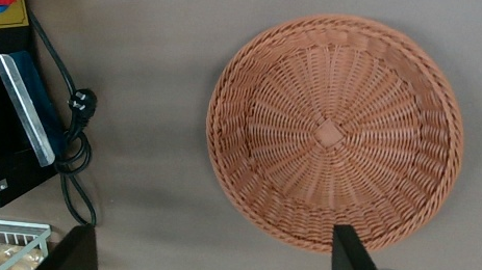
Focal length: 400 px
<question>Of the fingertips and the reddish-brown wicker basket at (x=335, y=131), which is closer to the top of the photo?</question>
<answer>the reddish-brown wicker basket at (x=335, y=131)</answer>
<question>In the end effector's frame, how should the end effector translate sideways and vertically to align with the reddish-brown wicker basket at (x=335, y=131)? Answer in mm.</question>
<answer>right 111 mm, down 48 mm</answer>
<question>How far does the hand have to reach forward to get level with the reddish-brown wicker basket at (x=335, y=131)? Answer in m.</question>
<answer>approximately 0.338 m</answer>
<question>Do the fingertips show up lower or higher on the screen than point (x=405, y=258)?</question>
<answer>higher</answer>
